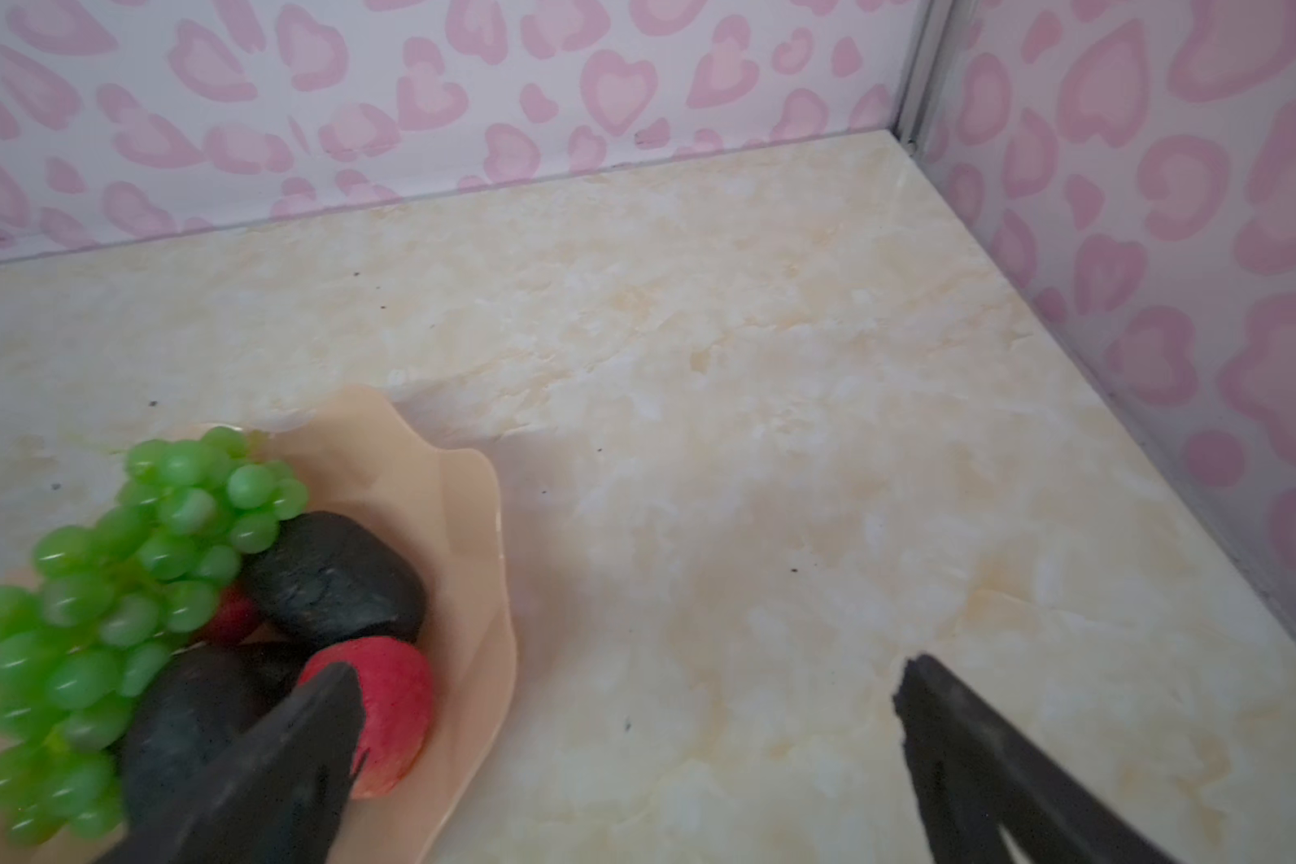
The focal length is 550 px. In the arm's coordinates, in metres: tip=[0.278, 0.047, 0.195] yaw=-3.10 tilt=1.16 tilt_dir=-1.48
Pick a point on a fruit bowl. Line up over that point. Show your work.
Fruit bowl: at (421, 492)
Where the gripper would land: (663, 795)
Gap right in the picture ≈ -0.127 m
Gap up in the picture ≈ 0.126 m
Picture right, in the arm's axes = (cos(yaw), sin(yaw)) = (cos(-3.10), sin(-3.10)) = (-0.999, -0.042)
Picture up, in the arm's axes = (-sin(yaw), cos(yaw)) = (0.042, -0.999)
Move = gap right · picture right + gap up · picture up = -0.127 · (-0.999, -0.042) + 0.126 · (0.042, -0.999) = (0.132, -0.121) m
Target = tip + move = (0.278, 0.047) + (0.132, -0.121) = (0.410, -0.074) m
Length of the move = √(0.132² + (-0.121)²) = 0.179 m
Lined up to begin with (within 0.02 m)? 0.179 ≥ 0.02, so no
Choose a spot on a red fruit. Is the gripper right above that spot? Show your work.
Red fruit: at (388, 665)
Where the gripper would land: (663, 795)
Gap right in the picture ≈ -0.111 m
Gap up in the picture ≈ 0.039 m
Picture right, in the arm's axes = (cos(yaw), sin(yaw)) = (cos(-3.10), sin(-3.10)) = (-0.999, -0.042)
Picture up, in the arm's axes = (-sin(yaw), cos(yaw)) = (0.042, -0.999)
Move = gap right · picture right + gap up · picture up = -0.111 · (-0.999, -0.042) + 0.039 · (0.042, -0.999) = (0.113, -0.034) m
Target = tip + move = (0.278, 0.047) + (0.113, -0.034) = (0.391, 0.013) m
Length of the move = √(0.113² + (-0.034)²) = 0.118 m
Lined up (within 0.02 m)? 0.118 ≥ 0.02, so no
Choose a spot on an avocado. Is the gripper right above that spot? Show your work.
Avocado: at (333, 587)
Where the gripper would land: (663, 795)
Gap right in the picture ≈ -0.149 m
Gap up in the picture ≈ 0.072 m
Picture right, in the arm's axes = (cos(yaw), sin(yaw)) = (cos(-3.10), sin(-3.10)) = (-0.999, -0.042)
Picture up, in the arm's axes = (-sin(yaw), cos(yaw)) = (0.042, -0.999)
Move = gap right · picture right + gap up · picture up = -0.149 · (-0.999, -0.042) + 0.072 · (0.042, -0.999) = (0.152, -0.066) m
Target = tip + move = (0.278, 0.047) + (0.152, -0.066) = (0.430, -0.019) m
Length of the move = √(0.152² + (-0.066)²) = 0.166 m
Lined up (within 0.02 m)? 0.166 ≥ 0.02, so no
